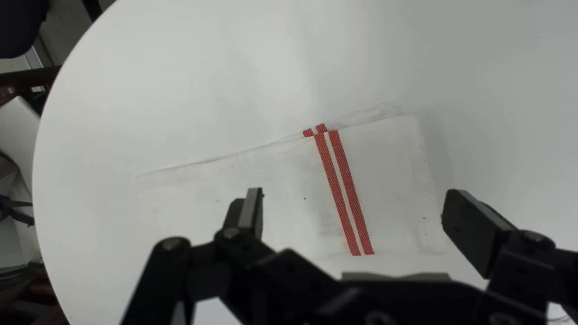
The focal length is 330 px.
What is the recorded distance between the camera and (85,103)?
1.420ft

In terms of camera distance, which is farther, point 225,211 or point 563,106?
point 225,211

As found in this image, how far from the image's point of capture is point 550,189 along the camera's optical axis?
0.297 metres

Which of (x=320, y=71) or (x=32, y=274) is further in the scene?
(x=32, y=274)

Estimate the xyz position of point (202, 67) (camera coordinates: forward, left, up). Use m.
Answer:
(0.364, 0.096, 0.106)

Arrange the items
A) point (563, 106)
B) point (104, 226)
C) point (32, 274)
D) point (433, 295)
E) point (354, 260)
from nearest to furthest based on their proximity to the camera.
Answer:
point (433, 295) → point (563, 106) → point (354, 260) → point (104, 226) → point (32, 274)

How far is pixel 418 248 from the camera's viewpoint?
0.352 metres

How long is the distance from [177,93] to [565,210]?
16.01 inches

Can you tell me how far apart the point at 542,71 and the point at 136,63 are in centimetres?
40.5

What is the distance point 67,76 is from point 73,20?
1159 millimetres

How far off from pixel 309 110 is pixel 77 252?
46.0 cm

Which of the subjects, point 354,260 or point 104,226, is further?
point 104,226

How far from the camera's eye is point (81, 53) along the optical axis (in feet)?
1.348

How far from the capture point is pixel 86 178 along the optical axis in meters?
0.476

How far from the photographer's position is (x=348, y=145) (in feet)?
1.112

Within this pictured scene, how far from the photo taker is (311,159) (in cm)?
35.7

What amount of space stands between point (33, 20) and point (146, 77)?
0.747 metres

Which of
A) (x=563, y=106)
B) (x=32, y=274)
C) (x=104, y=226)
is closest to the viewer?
(x=563, y=106)

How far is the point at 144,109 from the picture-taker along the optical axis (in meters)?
0.407

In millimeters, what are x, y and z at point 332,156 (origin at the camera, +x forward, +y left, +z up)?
(348, -45, 8)

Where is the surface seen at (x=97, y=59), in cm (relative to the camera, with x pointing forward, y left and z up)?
(40.5, 23.4, 12.8)

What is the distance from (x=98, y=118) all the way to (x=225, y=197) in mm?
200

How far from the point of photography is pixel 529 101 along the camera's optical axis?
280 mm
